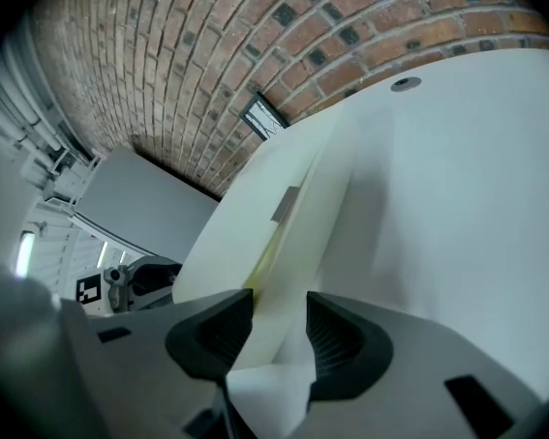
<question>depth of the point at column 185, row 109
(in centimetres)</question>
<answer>43.4 cm</answer>
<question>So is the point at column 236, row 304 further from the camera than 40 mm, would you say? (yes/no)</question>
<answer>yes</answer>
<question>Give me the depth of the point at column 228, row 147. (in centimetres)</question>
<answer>58.0 cm</answer>
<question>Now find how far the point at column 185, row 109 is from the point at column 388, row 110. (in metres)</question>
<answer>0.630 m</answer>
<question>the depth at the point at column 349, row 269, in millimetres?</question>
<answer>118 mm</answer>
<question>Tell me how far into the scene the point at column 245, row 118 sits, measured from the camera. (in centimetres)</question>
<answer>41.1 cm</answer>
